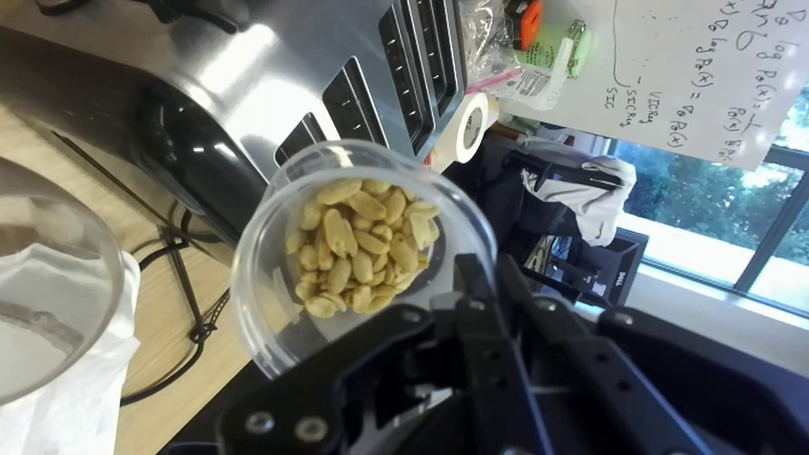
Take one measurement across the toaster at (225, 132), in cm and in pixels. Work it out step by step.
Physical size ≈ 31.6 cm
Edge pixels: (39, 132), (440, 132)
Apparent size = 440 − 39 = 401 px
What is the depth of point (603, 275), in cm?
382.4
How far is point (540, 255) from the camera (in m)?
3.697
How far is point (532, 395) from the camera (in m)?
0.086
